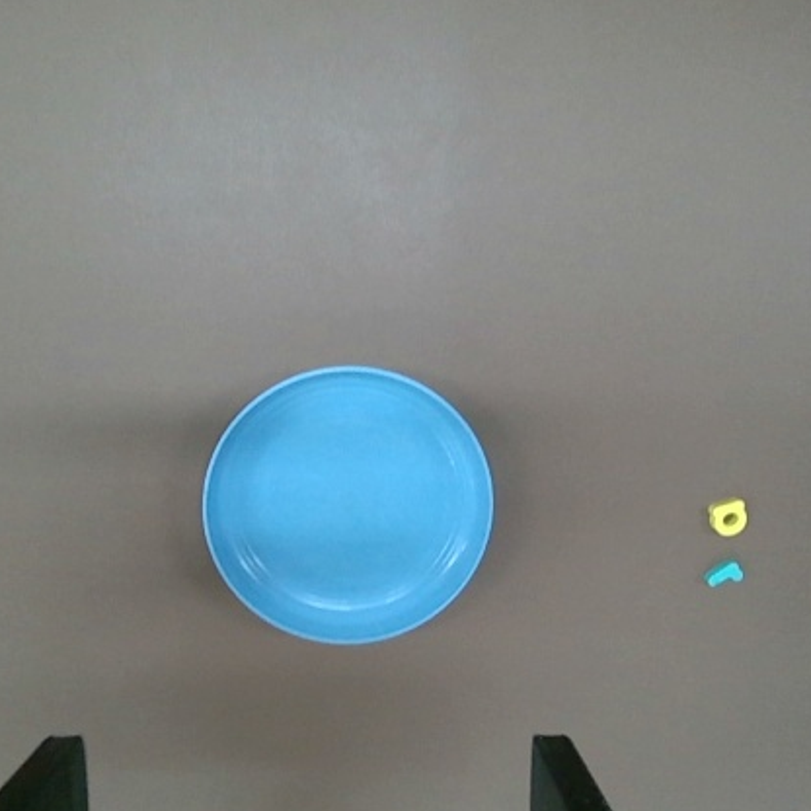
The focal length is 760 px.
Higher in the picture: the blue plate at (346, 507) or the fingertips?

In the picture, the blue plate at (346, 507) appears higher than the fingertips.

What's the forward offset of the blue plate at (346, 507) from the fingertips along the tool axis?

The blue plate at (346, 507): 37.3 cm.

